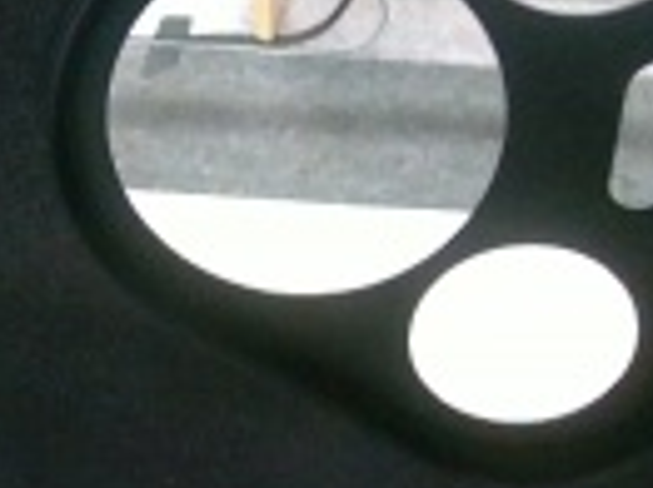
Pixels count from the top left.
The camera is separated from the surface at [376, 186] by 132 cm.
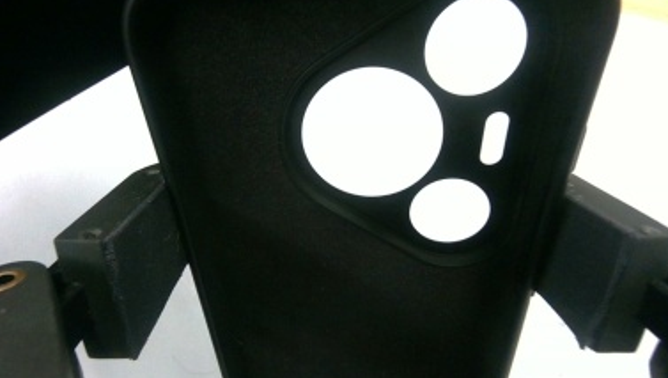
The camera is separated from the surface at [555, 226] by 8 cm.
